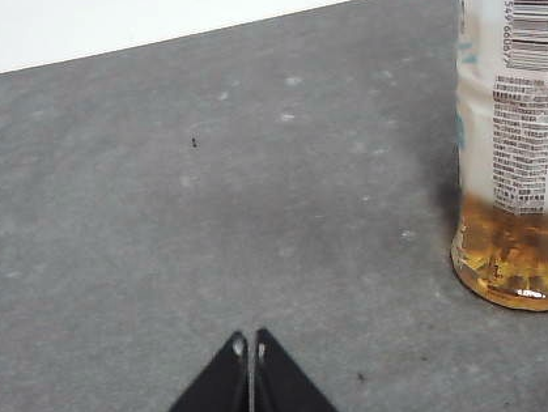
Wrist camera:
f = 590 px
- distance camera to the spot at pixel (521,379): 248 millimetres
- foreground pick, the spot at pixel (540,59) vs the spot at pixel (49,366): the spot at pixel (540,59)
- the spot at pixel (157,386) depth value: 274 millimetres
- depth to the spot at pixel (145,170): 445 millimetres
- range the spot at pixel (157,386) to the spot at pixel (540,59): 210 millimetres
